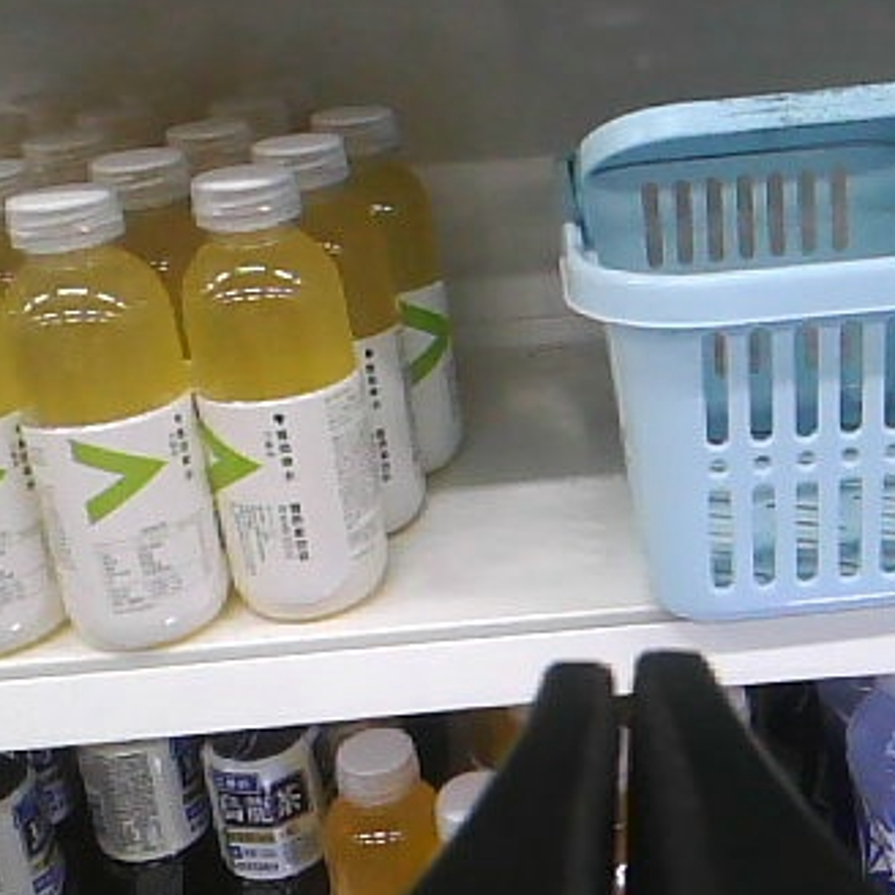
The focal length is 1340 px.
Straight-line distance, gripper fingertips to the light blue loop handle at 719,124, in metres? about 0.369 m
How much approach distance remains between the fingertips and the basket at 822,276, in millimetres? about 342 mm
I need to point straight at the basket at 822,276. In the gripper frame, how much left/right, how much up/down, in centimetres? 7.6 cm right, 5.4 cm down
